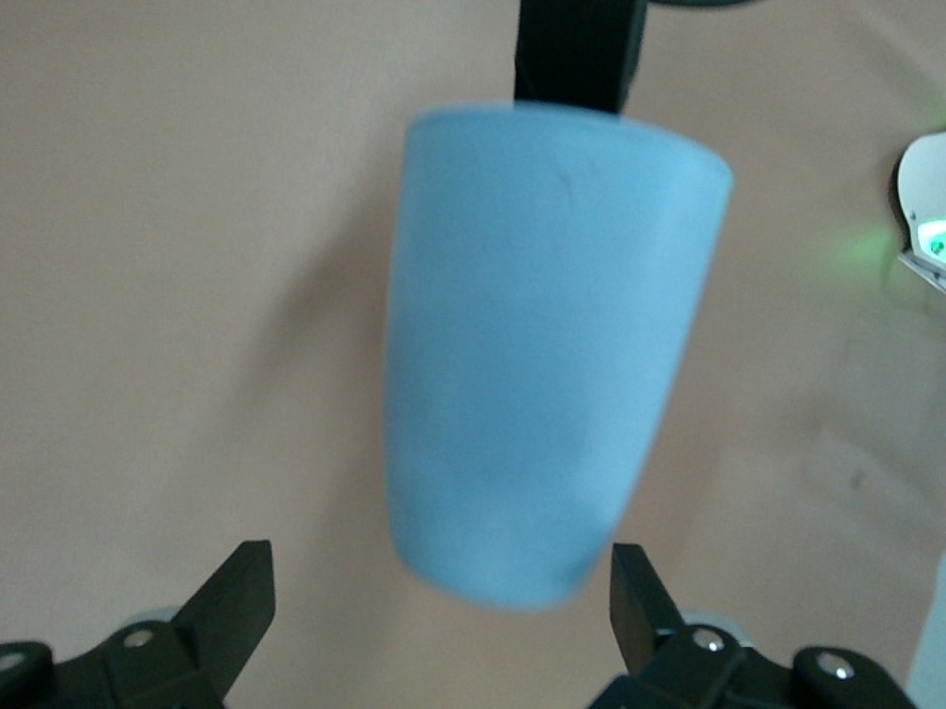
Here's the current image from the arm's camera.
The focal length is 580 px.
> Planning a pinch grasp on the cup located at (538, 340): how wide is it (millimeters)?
113 mm.
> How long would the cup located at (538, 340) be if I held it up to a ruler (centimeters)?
18.3 cm.
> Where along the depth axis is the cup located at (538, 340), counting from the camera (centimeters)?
19.6 cm.
